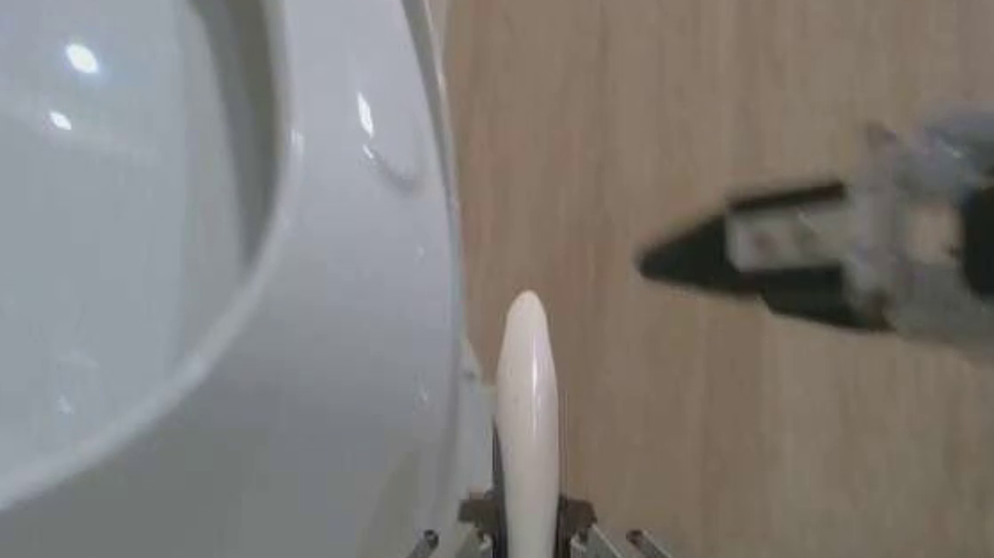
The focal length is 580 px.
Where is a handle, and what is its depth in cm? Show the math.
Pixel: (529, 418)
Edge pixels: (496, 437), (559, 437)
Size in the image = 559 - 496 = 63 px
Physical size ≈ 1.8 cm
Distance from the camera = focal length × physical size / size in the image = 580 × 1.8 / 63 = 16.6 cm
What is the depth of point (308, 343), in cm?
19.2
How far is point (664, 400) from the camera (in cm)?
49.2
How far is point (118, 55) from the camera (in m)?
0.226
